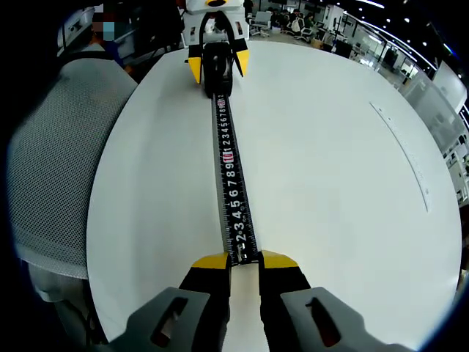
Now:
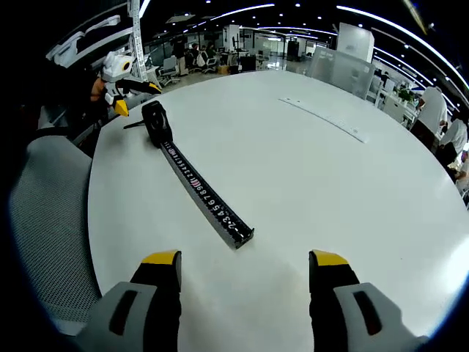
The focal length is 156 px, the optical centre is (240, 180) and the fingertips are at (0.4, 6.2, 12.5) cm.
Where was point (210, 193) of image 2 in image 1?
[238, 180]
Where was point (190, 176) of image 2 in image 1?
[226, 144]
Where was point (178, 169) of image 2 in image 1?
[217, 130]
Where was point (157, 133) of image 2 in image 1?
[214, 81]
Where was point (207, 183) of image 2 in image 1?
[240, 164]
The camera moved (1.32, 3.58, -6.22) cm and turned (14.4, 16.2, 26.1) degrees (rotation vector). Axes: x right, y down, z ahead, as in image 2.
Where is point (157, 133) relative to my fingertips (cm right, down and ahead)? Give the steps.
In image 1: (214, 81)
Lens distortion: too large to triangulate
Estimated depth ≈ 26.6 cm
Right of the camera ≈ -16.3 cm
Down from the camera ≈ -9.2 cm
Offset = (right, down, depth) − fingertips = (-16.3, -9.2, 26.6) − (0.4, 6.2, 12.5) = (-16.7, -15.4, 14.1) cm
Between the fingers? no
